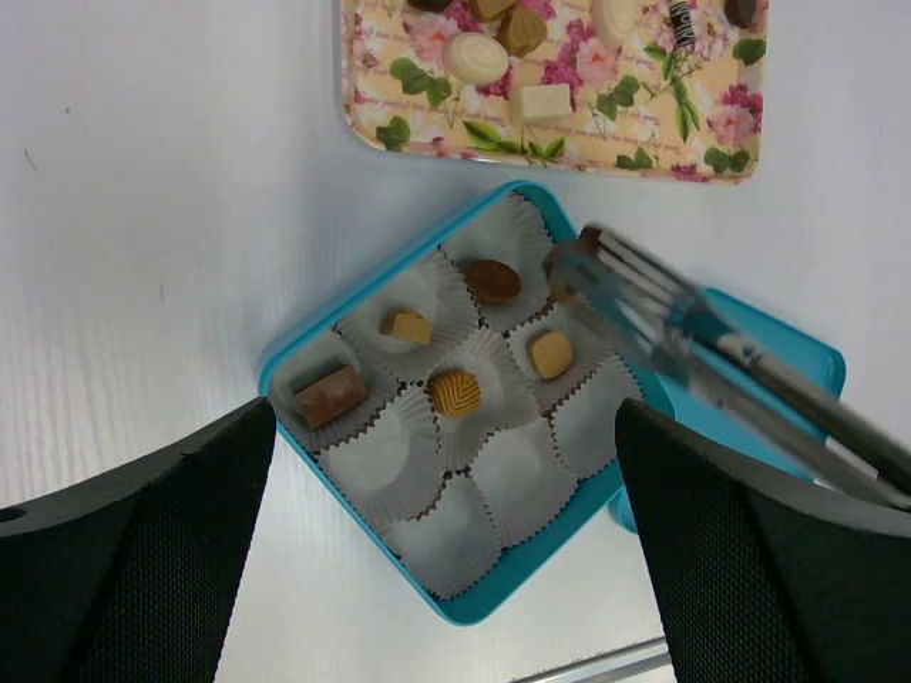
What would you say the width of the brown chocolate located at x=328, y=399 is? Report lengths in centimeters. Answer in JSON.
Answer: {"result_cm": 2.2}
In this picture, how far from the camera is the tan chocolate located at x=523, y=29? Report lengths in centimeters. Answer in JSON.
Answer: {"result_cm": 31.6}
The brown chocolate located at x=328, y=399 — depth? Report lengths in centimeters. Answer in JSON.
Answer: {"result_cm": 29.8}
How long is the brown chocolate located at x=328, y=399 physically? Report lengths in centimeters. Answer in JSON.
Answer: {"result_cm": 3.4}
